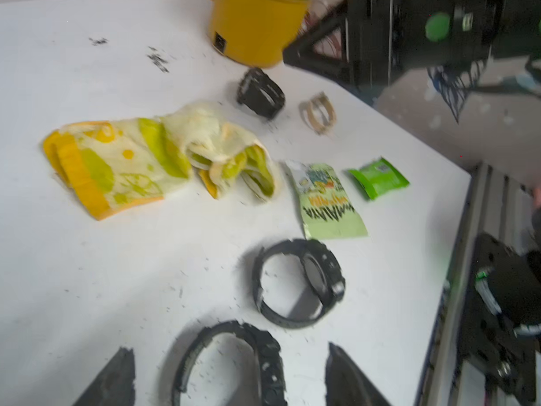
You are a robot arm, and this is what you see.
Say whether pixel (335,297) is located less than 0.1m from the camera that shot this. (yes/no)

No

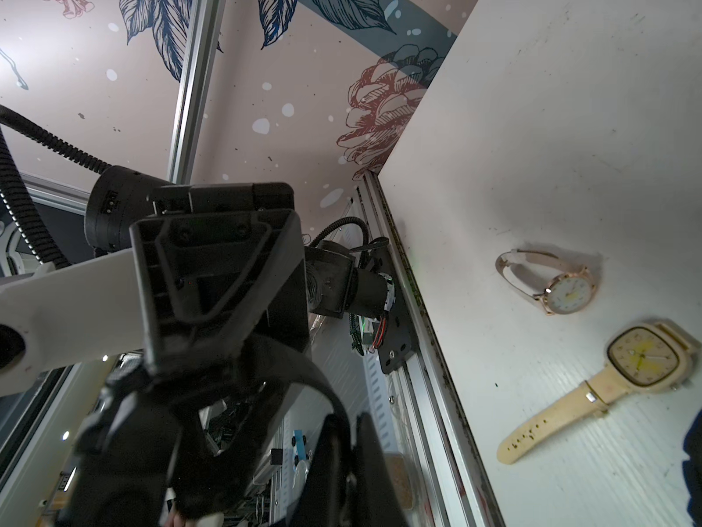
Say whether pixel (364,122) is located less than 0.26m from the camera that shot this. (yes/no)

No

